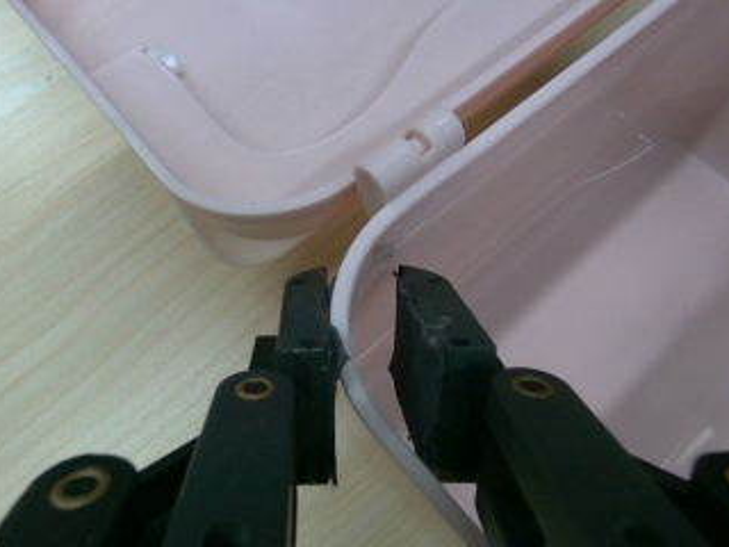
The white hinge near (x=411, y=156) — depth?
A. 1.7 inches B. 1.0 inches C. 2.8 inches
C
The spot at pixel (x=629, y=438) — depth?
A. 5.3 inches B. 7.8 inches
B
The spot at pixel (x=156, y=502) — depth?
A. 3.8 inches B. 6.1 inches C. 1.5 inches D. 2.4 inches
D
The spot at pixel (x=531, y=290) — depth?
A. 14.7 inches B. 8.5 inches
B
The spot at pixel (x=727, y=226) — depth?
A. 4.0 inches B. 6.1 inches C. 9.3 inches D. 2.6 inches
C
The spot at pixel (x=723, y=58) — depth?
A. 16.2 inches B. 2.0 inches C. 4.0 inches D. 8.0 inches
D
